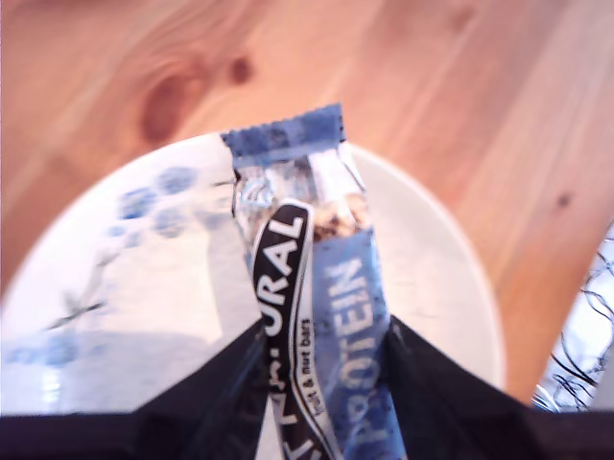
<question>If you measured from the camera, would the surface at 503,95 or the bar at 312,288 be closer?</question>
<answer>The bar at 312,288.</answer>
<question>Say the depth of the surface at 242,424.</question>
<answer>3.8 in.</answer>
<question>For this image, determine the depth of the surface at 217,342.</question>
<answer>7.4 in.</answer>
